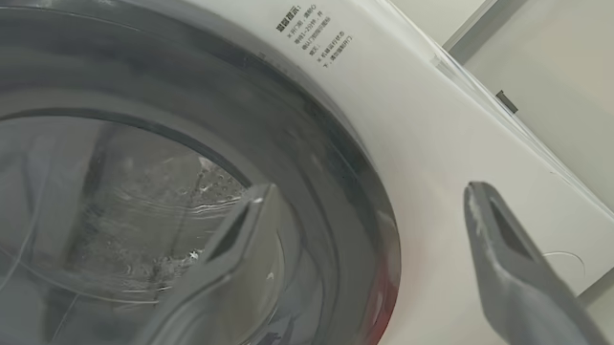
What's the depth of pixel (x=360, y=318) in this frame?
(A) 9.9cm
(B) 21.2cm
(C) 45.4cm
C
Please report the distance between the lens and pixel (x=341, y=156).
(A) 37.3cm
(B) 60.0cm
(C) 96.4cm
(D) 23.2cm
A
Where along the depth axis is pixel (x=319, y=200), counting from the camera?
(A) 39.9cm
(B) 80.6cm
A
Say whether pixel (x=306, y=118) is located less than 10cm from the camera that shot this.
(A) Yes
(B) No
B
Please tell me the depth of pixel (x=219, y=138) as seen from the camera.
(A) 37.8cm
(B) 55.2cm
A
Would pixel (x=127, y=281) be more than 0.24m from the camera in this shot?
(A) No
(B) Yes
B
